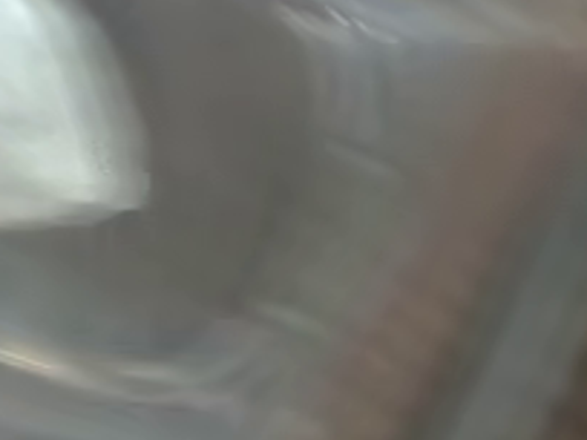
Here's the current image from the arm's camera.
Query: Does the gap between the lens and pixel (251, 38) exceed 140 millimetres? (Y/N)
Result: Y
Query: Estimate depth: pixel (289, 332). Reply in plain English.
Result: 256 millimetres, roughly.
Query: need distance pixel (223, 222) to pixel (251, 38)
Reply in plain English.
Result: Estimated: 48 millimetres.
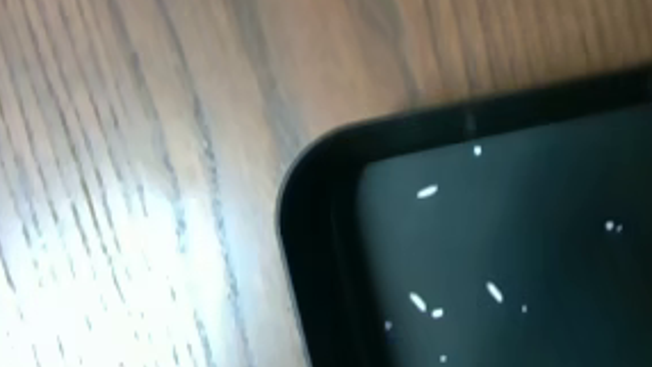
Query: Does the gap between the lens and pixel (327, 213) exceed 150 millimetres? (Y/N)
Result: Y
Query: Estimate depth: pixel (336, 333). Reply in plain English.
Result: 229 millimetres, roughly.
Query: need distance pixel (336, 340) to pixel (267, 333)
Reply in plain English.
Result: Estimated: 29 millimetres.
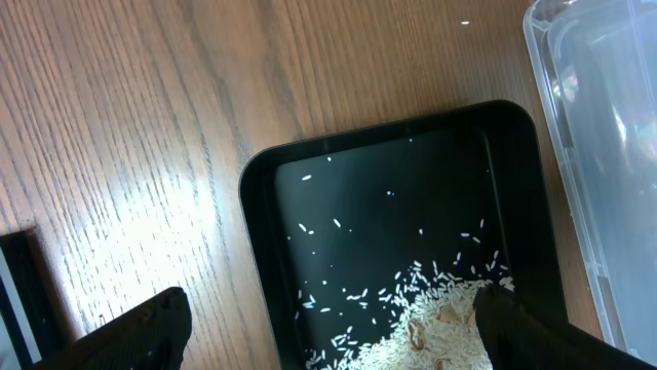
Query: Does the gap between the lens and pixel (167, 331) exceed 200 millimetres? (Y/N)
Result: N
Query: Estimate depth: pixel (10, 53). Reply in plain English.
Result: 218 millimetres, roughly.
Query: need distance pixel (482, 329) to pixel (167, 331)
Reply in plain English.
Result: Estimated: 84 millimetres.
